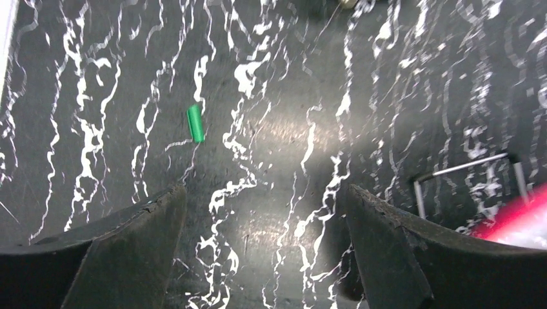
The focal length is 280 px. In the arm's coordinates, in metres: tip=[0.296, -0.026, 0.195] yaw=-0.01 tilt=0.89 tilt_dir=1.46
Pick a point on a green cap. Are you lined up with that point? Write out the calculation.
Green cap: at (195, 123)
Going straight down, the gripper lands at: (246, 173)
Offset right in the picture ≈ -0.060 m
Offset up in the picture ≈ 0.057 m
Picture right, in the arm's axes = (cos(yaw), sin(yaw)) = (cos(-0.01), sin(-0.01)) = (1.000, -0.010)
Picture up, in the arm's axes = (-sin(yaw), cos(yaw)) = (0.010, 1.000)
Move = offset right × picture right + offset up × picture up = -0.060 × (1.000, -0.010) + 0.057 × (0.010, 1.000) = (-0.059, 0.058) m
Target = tip + move = (0.296, -0.026) + (-0.059, 0.058) = (0.237, 0.032) m
Distance to move = √((-0.059)² + 0.058²) = 0.083 m
Lined up (within 0.02 m)? 0.083 ≥ 0.02, so no
